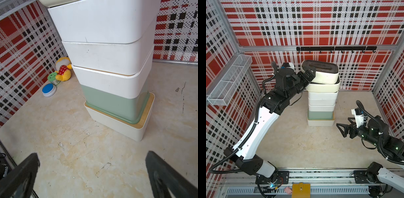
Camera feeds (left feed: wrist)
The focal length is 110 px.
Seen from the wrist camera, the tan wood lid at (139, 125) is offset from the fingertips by 13.6 centimeters to the right.
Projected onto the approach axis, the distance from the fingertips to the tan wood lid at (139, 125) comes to 18.2 centimeters.
